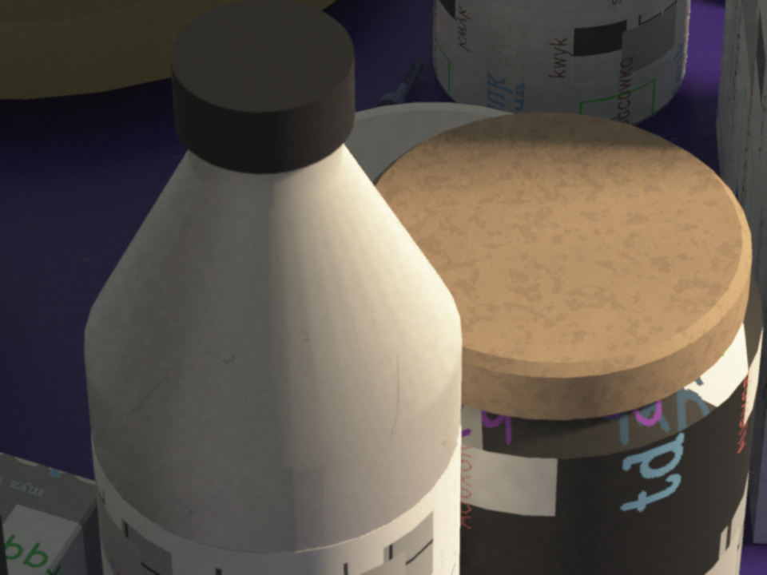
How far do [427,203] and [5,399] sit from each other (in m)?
0.16

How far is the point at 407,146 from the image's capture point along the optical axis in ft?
2.68

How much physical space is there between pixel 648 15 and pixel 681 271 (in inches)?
7.73

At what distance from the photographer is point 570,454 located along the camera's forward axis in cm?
62.8

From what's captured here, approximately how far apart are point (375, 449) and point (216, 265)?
43 mm

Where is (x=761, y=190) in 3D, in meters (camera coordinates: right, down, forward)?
(0.083, -0.021, 0.727)

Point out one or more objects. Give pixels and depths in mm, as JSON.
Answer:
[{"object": "bottle", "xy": [273, 335], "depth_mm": 551}]

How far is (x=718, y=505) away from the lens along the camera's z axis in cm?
66.1

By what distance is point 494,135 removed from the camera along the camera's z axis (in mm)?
669

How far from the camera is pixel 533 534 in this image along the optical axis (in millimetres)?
642

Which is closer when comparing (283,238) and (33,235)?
(283,238)

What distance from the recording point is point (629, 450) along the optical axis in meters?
0.63

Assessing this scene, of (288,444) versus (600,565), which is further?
(600,565)

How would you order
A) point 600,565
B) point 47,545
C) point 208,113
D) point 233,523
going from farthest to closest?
point 47,545 → point 600,565 → point 233,523 → point 208,113

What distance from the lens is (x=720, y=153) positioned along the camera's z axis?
83.6cm

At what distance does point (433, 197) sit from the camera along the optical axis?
0.65m

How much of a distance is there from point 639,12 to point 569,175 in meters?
0.17

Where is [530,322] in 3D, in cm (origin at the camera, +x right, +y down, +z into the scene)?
(2.8, 0.7, 62.7)
